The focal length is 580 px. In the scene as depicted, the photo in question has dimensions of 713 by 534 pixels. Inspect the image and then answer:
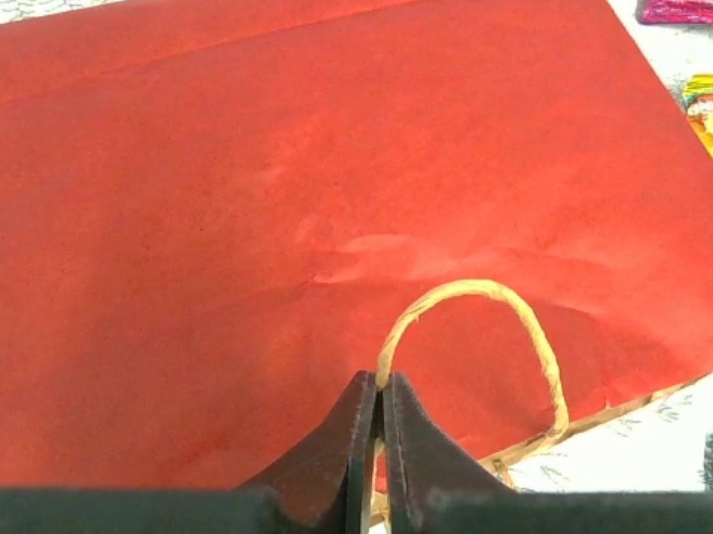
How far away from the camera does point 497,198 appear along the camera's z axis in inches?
9.36

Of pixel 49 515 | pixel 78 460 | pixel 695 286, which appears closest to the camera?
pixel 49 515

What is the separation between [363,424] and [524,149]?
0.181 meters

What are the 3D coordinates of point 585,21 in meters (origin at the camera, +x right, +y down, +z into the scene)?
(0.112, -0.120, 0.284)

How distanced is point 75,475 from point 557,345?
17.1 cm

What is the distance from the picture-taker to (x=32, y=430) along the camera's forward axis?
0.196 metres

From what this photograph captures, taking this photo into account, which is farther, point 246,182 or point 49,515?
point 246,182

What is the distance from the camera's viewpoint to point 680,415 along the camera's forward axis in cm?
35.4

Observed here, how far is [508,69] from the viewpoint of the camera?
10.62 inches

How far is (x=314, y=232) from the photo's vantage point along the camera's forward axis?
230 mm

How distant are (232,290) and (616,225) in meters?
0.155

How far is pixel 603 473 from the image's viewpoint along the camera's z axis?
34.1cm

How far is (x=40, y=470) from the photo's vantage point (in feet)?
0.623

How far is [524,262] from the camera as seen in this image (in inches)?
8.83

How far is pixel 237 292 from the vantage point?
0.715 ft

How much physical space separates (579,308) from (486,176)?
2.67 inches

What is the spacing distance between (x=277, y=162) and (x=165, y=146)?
0.158ft

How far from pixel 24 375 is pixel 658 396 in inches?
9.01

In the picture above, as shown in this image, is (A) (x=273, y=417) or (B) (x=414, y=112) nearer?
(A) (x=273, y=417)

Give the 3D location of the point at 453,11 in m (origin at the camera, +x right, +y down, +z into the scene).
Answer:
(0.047, -0.124, 0.286)

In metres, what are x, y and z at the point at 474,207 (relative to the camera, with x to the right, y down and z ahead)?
(0.048, -0.024, 0.236)

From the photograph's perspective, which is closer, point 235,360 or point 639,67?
point 235,360

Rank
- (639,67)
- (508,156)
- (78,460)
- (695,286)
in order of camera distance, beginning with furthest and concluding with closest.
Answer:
1. (639,67)
2. (508,156)
3. (695,286)
4. (78,460)
